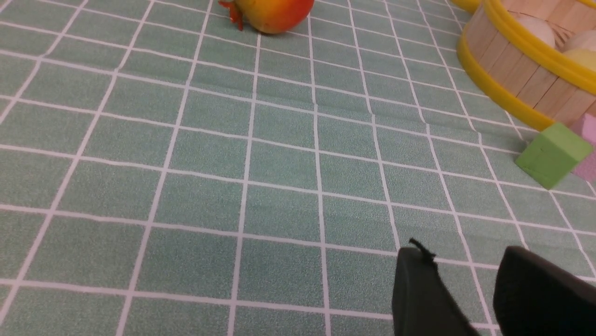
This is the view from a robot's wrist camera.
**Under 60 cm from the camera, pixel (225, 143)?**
yes

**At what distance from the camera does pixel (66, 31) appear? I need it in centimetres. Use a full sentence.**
From where the picture was taken, pixel (66, 31) is about 30.9 cm away.

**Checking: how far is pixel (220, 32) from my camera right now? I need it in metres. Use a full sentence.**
Measured from the camera, pixel (220, 32) is 0.365 m away.

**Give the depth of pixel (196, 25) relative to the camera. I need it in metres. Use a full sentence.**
Measured from the camera, pixel (196, 25) is 0.363 m away.

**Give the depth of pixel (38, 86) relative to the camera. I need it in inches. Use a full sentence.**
The estimated depth of pixel (38, 86) from the camera is 10.4 in.

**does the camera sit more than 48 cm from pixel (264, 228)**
no

